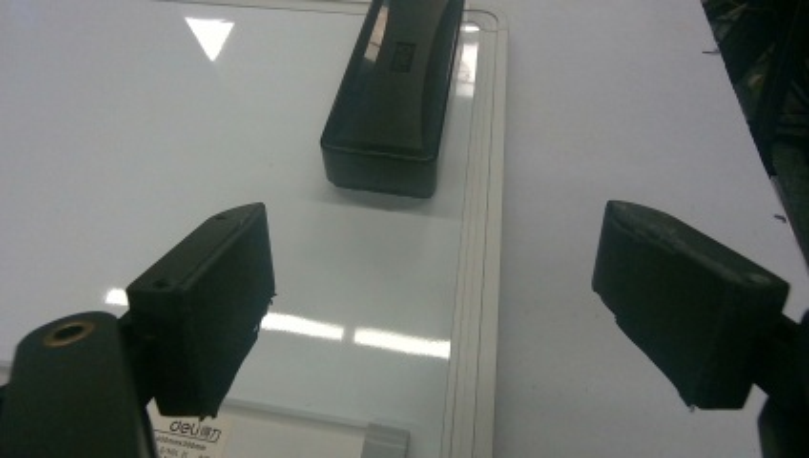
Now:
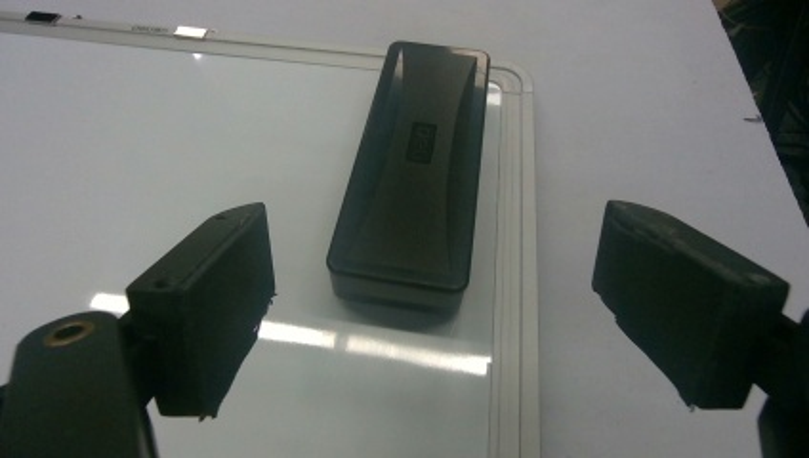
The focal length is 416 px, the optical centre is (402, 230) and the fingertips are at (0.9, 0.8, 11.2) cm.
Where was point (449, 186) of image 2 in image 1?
[425, 88]
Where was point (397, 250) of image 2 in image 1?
[379, 131]
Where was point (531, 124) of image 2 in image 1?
[504, 55]
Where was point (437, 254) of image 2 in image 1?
[413, 133]
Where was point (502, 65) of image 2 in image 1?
[480, 8]
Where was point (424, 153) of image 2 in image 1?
[404, 65]
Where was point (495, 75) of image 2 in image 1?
[473, 16]
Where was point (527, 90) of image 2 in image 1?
[502, 27]
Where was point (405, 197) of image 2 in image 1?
[387, 96]
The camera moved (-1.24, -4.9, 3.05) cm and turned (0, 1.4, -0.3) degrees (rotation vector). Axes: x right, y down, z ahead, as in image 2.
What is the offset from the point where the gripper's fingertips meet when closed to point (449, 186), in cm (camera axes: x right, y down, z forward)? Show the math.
Same point in image 1: (425, 88)
Lens distortion: small
With the camera's turn undone = (425, 88) rotated by (0, -1.4, 0.3) degrees = (416, 88)
Shift in y = 88 - 186 = -98 px
Pixels from centre = 88 - 230 = -142 px
Depth = (focal length * move down - pixels from centre * move ahead) / shift = (416 * (-4.9) - (-142) * 3.05) / (-98) = (-2038.4 - (-433.1)) / (-98) = -1605.3 / (-98) = 16.4 cm
Right of the camera = (x - centre x) * depth / focal length = (449 - 402) * 16.4 / 416 = 1.9 cm
Down from the camera = (y - centre y) * depth / focal length = (186 - 230) * 16.4 / 416 = -1.7 cm
Offset = (right, down, depth) - fingertips = (1.9, -1.7, 16.4) - (0.9, 0.8, 11.2) = (1.0, -2.5, 5.2) cm
Would closing now pinch that exact spot? no
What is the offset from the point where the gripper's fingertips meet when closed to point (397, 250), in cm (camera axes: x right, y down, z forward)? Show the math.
Same point in image 1: (379, 131)
Lens distortion: small
With the camera's turn undone = (379, 131) rotated by (0, -1.4, 0.3) degrees = (369, 131)
Shift in y = 131 - 250 = -119 px
Pixels from centre = 131 - 230 = -99 px
Depth = (focal length * move down - pixels from centre * move ahead) / shift = (416 * (-4.9) - (-99) * 3.05) / (-119) = (-2038.4 - (-301.95)) / (-119) = -1736.45 / (-119) = 14.6 cm
Right of the camera = (x - centre x) * depth / focal length = (397 - 402) * 14.6 / 416 = -0.2 cm
Down from the camera = (y - centre y) * depth / focal length = (250 - 230) * 14.6 / 416 = 0.7 cm
Offset = (right, down, depth) - fingertips = (-0.2, 0.7, 14.6) - (0.9, 0.8, 11.2) = (-1.1, -0.1, 3.4) cm
Would closing now pinch that exact spot? no
